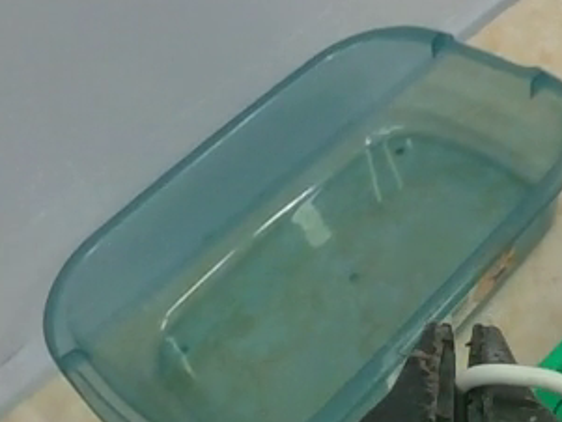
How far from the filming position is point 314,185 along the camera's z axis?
681 mm

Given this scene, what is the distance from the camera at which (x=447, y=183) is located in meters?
0.638

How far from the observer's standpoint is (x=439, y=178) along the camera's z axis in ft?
2.117

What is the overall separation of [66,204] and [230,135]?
4.97 inches

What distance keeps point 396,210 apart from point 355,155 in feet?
0.241

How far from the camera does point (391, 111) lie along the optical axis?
68.9cm

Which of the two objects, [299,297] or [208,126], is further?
[208,126]

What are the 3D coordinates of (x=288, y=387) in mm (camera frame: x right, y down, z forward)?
(7, 121, 560)

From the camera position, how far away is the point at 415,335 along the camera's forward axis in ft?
1.499

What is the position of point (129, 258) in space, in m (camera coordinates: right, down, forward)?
(-0.103, 0.035, 0.616)

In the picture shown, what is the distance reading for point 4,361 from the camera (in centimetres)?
65.9

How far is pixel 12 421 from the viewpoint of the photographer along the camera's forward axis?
2.061 ft

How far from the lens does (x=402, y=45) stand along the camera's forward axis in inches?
25.63

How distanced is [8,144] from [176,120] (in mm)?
121

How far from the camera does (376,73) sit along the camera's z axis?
671 mm

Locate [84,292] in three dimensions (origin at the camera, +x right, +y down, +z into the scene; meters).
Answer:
(-0.128, 0.056, 0.589)

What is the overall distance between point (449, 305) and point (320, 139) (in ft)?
0.846

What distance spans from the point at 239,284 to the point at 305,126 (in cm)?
14.0

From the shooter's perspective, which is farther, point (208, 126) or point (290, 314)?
point (208, 126)

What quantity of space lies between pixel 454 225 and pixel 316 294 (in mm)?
117
